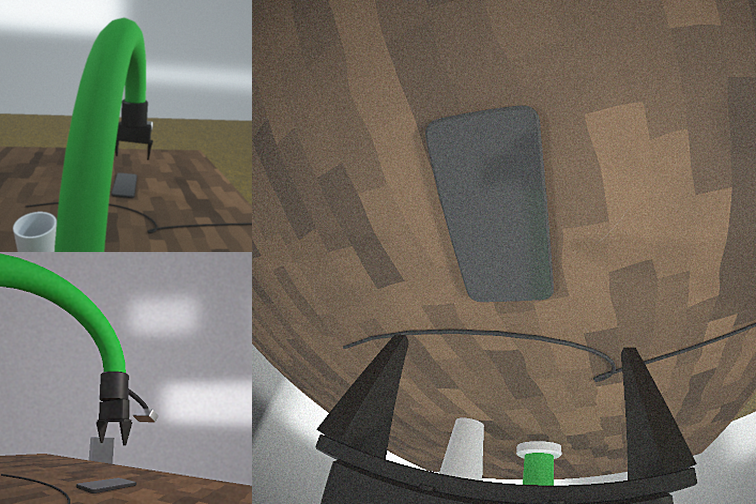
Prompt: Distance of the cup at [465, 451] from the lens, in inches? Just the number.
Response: 13.2

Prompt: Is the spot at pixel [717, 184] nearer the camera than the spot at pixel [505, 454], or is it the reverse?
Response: spot at pixel [717, 184]

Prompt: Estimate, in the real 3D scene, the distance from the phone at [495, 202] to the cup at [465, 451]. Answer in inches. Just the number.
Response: 14.8

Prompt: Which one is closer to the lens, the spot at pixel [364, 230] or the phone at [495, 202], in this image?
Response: phone at [495, 202]

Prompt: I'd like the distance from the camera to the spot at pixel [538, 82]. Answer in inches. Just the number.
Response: 5.2

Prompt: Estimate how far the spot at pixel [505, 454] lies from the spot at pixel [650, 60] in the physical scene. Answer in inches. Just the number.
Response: 28.0

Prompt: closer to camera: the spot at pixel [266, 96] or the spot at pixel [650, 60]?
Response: spot at pixel [650, 60]

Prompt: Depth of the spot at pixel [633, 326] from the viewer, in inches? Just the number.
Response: 8.9

